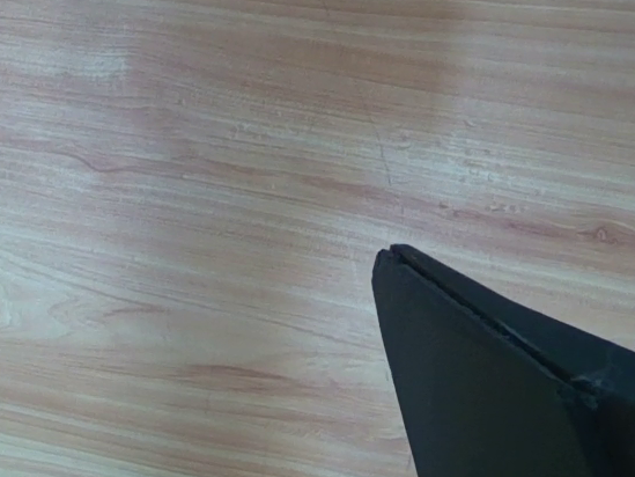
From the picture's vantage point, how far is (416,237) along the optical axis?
0.319 metres

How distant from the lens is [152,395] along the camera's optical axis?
348 mm

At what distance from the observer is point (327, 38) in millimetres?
294

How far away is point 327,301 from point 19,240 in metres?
0.142

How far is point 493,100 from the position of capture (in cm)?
30.0

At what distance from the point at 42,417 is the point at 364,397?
155 millimetres

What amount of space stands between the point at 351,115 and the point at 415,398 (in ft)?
0.615

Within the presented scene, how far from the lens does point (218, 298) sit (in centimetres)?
33.1

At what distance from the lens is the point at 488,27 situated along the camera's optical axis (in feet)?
0.955

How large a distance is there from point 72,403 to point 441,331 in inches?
10.93

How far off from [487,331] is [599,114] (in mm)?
221

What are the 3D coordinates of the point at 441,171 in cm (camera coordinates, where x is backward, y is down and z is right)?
(-30.9, -2.7, 4.7)

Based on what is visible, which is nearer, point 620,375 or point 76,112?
point 620,375

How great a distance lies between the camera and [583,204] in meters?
0.311

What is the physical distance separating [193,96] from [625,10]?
16.2cm

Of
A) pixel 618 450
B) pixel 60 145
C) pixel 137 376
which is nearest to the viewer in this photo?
pixel 618 450

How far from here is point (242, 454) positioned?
1.166ft

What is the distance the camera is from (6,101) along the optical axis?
306mm

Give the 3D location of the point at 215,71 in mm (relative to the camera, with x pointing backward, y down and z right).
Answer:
(-299, -68, -42)

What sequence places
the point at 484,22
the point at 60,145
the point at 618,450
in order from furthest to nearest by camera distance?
the point at 60,145 > the point at 484,22 > the point at 618,450

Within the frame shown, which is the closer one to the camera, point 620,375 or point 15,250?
point 620,375

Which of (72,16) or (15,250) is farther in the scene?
(15,250)

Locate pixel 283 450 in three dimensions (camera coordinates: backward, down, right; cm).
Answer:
(-35.4, 9.6, -1.7)
